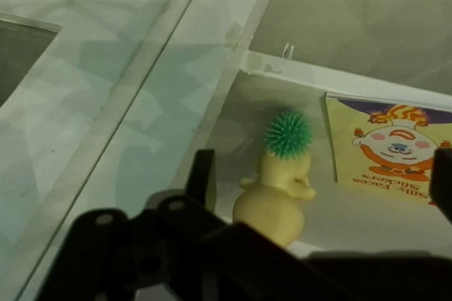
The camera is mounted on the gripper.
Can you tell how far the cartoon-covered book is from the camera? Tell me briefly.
30.2 centimetres from the camera.

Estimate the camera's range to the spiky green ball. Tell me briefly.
It's roughly 30.9 centimetres from the lens.

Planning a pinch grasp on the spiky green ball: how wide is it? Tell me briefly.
Best guess: 3.4 centimetres.

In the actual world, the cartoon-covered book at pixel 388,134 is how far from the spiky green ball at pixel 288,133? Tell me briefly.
Straight line: 7.5 centimetres.

